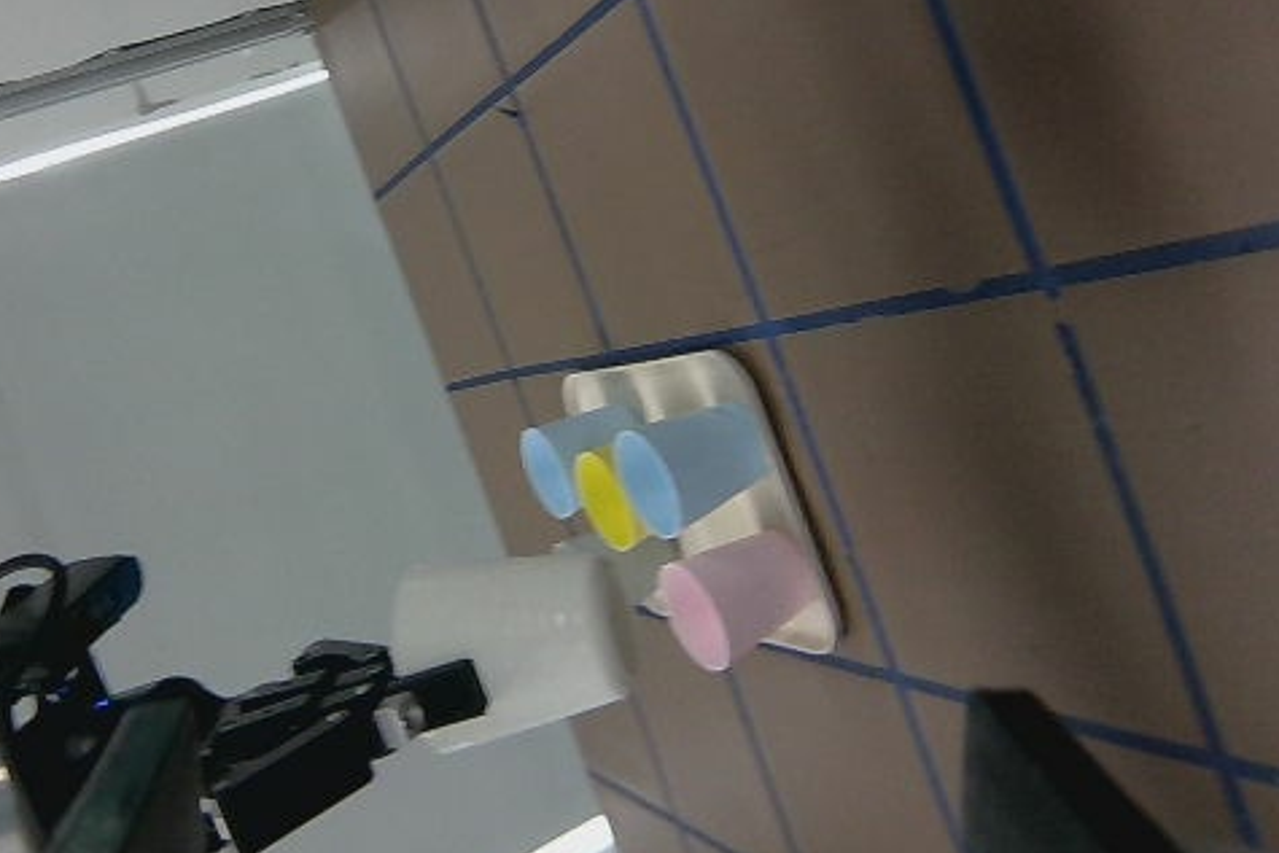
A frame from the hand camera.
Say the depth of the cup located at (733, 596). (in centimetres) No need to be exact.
81

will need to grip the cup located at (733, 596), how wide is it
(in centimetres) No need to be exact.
6

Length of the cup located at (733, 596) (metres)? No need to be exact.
0.10

